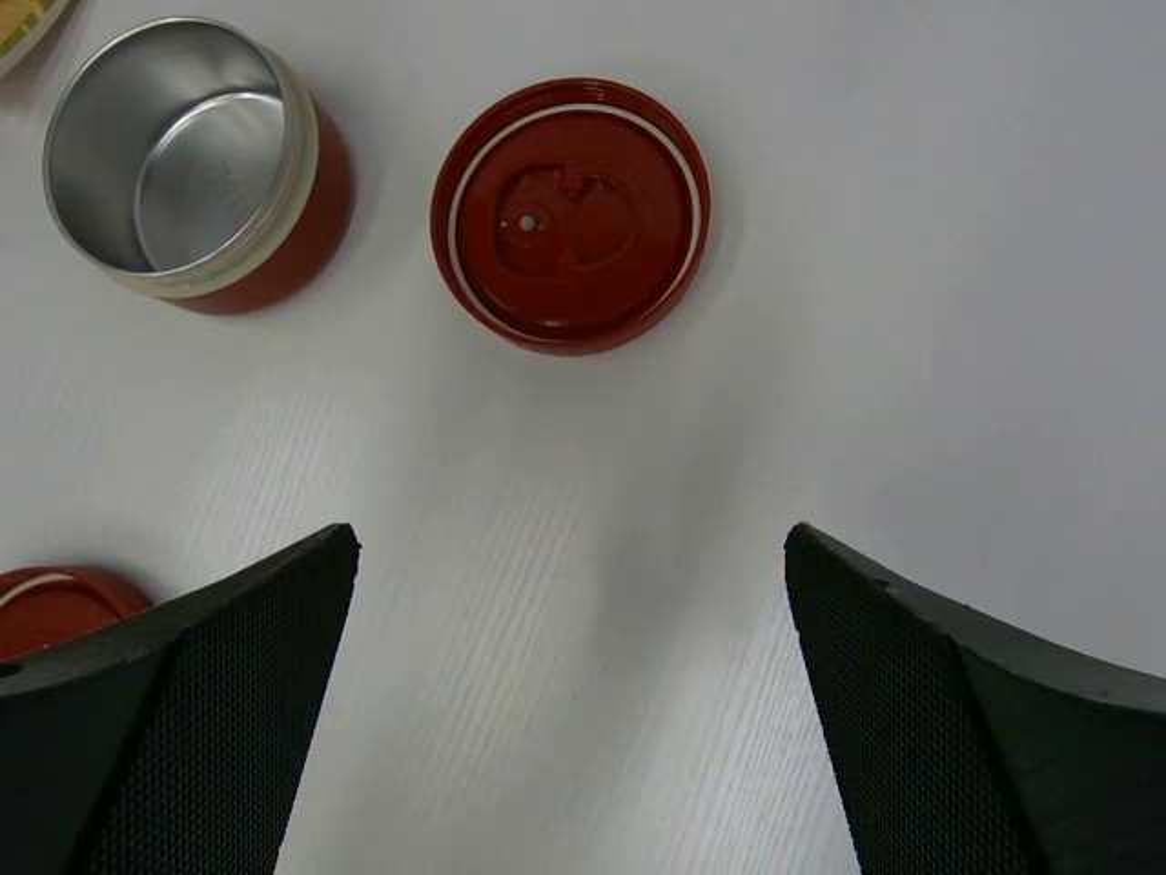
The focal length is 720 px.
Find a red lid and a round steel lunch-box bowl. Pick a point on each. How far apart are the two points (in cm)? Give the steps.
Red lid: pixel (569, 219), depth ≈ 30.6 cm
Round steel lunch-box bowl: pixel (201, 172), depth ≈ 33.5 cm
Offset in the image plane ≈ 17.8 cm
Depth offset = 33.5 - 30.6 = 2.9 cm
Distance = sqrt(offset in the image plane^2 + depth offset^2) = sqrt(17.8^2 + 2.9^2) = 18.0 cm
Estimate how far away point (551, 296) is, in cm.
30.1
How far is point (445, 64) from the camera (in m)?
0.33
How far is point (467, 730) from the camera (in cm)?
29.2
